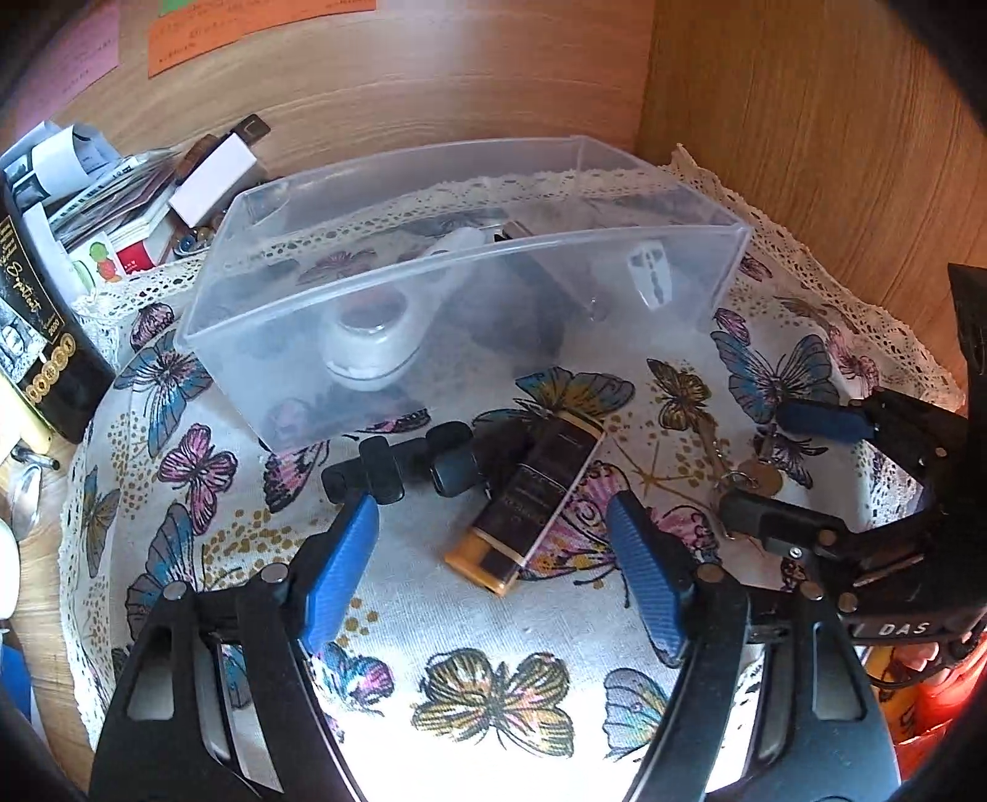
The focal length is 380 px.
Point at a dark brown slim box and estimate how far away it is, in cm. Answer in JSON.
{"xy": [533, 496], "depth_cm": 12.8}
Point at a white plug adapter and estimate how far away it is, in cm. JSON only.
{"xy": [648, 271], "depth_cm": 15.1}
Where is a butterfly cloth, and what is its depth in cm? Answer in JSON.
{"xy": [482, 624], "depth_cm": 10.8}
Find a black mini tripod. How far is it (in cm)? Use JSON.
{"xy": [401, 463], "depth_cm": 13.2}
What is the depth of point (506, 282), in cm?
12.5
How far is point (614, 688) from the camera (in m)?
0.092
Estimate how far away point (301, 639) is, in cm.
5.6
